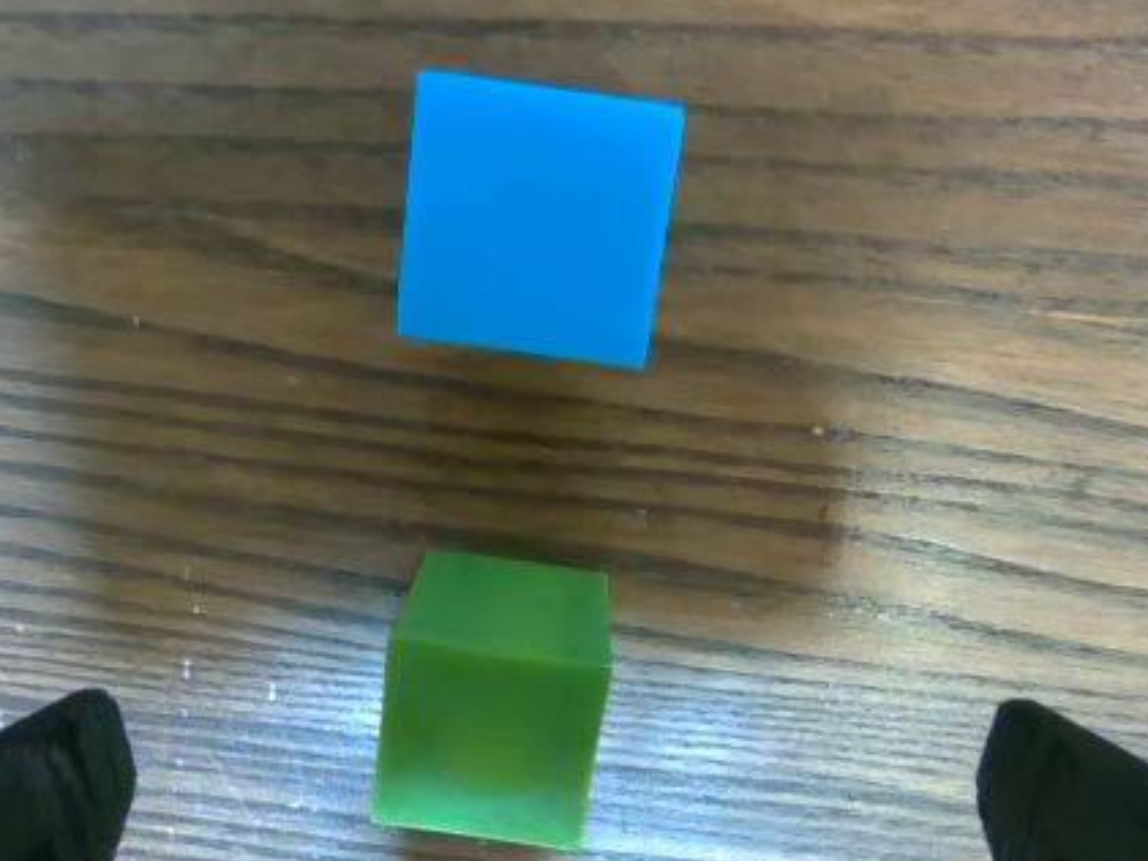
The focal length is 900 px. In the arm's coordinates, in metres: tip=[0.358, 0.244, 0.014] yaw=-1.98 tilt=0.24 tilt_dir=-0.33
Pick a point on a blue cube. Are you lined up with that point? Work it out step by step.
Blue cube: pixel (541, 162)
Going straight down, the gripper lands at: (555, 706)
Offset right in the picture ≈ -0.003 m
Offset up in the picture ≈ 0.059 m
Picture right, in the arm's axes = (cos(yaw), sin(yaw)) = (cos(-1.98), sin(-1.98)) = (-0.398, -0.917)
Picture up, in the arm's axes = (-sin(yaw), cos(yaw)) = (0.917, -0.398)
Move = offset right × picture right + offset up × picture up = -0.003 × (-0.398, -0.917) + 0.059 × (0.917, -0.398) = (0.055, -0.021) m
Goal = tip + move = (0.358, 0.244) + (0.055, -0.021) = (0.413, 0.223) m
Distance to move = √(0.055² + (-0.021)²) = 0.059 m
Lined up (within 0.02 m)? 0.059 ≥ 0.02, so no
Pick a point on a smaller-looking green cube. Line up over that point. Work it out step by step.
Smaller-looking green cube: pixel (497, 652)
Going straight down, the gripper lands at: (555, 706)
Offset right in the picture ≈ -0.006 m
Offset up in the picture ≈ 0.006 m
Picture right, in the arm's axes = (cos(yaw), sin(yaw)) = (cos(-1.98), sin(-1.98)) = (-0.398, -0.917)
Picture up, in the arm's axes = (-sin(yaw), cos(yaw)) = (0.917, -0.398)
Move = offset right × picture right + offset up × picture up = -0.006 × (-0.398, -0.917) + 0.006 × (0.917, -0.398) = (0.008, 0.003) m
Goal = tip + move = (0.358, 0.244) + (0.008, 0.003) = (0.366, 0.247) m
Distance to move = √(0.008² + 0.003²) = 0.009 m
Lined up before the move (within 0.02 m)? 0.009 < 0.02, so yes
